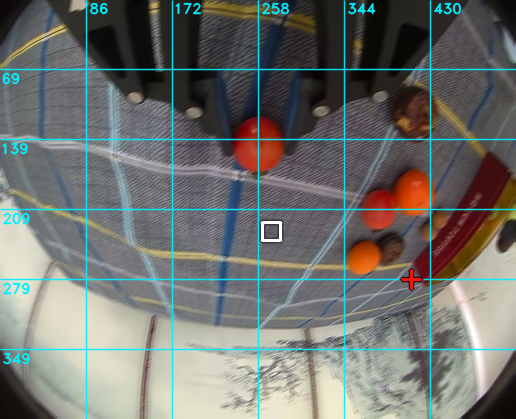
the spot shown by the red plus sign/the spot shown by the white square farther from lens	the spot shown by the red plus sign
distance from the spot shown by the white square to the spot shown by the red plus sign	37.0 cm
